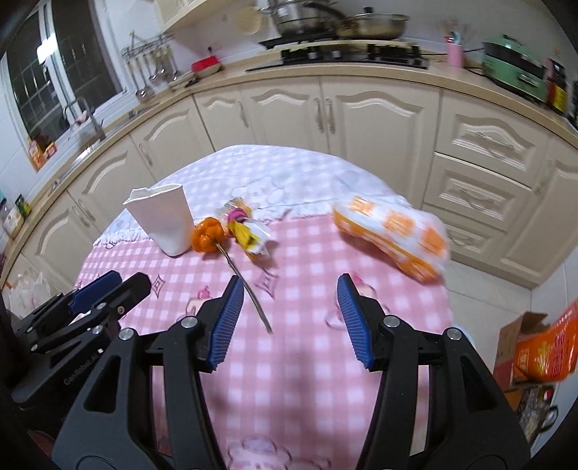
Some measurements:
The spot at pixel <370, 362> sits 2.5 in from the camera.
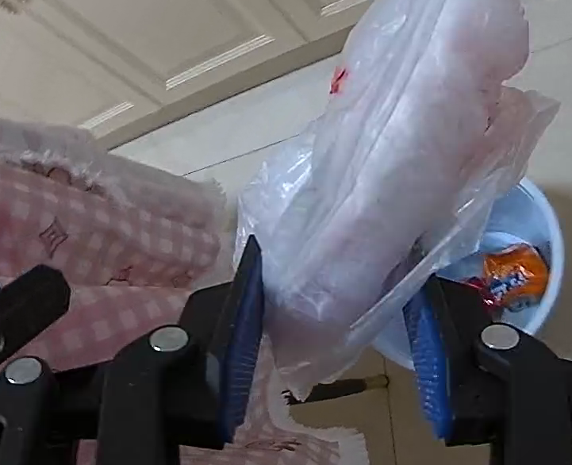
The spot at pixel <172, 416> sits 2.8 in from the camera.
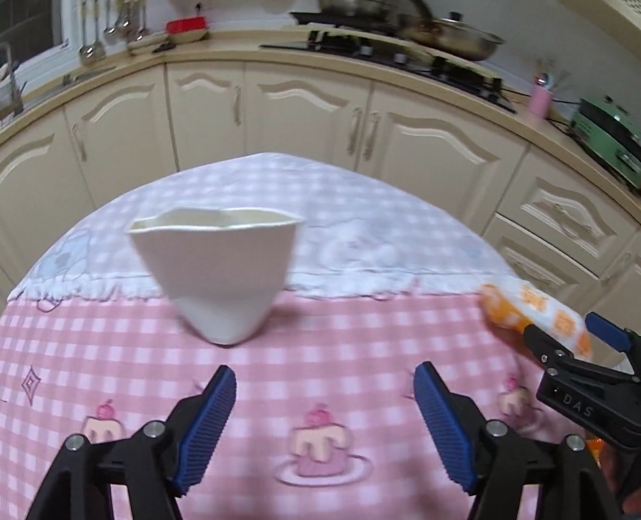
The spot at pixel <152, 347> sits 7.1 in from the camera.
